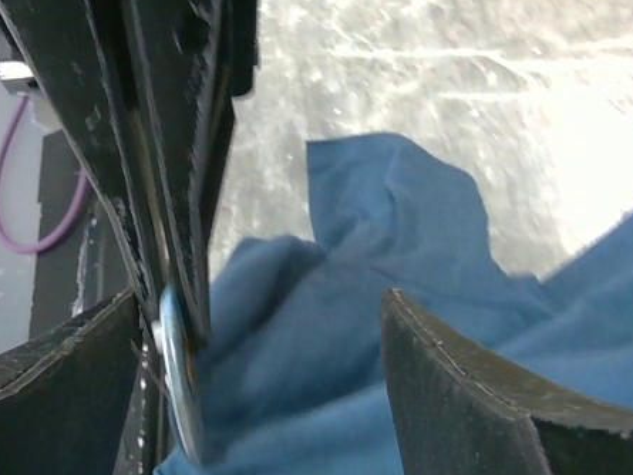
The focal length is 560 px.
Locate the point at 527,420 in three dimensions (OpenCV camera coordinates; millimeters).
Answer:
(24, 21, 66)

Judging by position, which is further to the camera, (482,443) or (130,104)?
(130,104)

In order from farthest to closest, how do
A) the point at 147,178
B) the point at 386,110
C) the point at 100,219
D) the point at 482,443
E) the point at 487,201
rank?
the point at 100,219
the point at 386,110
the point at 487,201
the point at 147,178
the point at 482,443

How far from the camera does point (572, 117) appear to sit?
12.53 inches

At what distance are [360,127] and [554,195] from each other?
0.412 feet

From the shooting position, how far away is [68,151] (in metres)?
0.467

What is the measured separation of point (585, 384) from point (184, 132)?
0.221m

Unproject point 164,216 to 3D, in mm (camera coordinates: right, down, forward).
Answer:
(-37, -5, 133)

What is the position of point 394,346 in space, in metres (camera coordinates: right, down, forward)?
(0.018, 0.025, 0.131)

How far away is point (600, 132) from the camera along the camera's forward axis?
12.23 inches

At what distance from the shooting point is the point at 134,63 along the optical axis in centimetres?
12.0

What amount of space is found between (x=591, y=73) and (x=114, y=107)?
0.288 meters

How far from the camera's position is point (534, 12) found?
0.343 metres

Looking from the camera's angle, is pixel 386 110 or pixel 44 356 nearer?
pixel 44 356

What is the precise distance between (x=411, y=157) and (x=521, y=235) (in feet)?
0.251

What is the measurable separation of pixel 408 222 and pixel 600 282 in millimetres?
98

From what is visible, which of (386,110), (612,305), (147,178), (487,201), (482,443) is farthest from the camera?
(386,110)

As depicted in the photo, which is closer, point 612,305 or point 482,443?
point 482,443

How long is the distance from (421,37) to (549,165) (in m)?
0.121

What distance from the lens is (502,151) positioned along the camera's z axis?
32.8 cm

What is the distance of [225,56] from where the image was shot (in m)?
0.159

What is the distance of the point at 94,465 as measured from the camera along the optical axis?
0.355 ft

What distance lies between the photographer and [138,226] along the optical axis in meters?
0.132
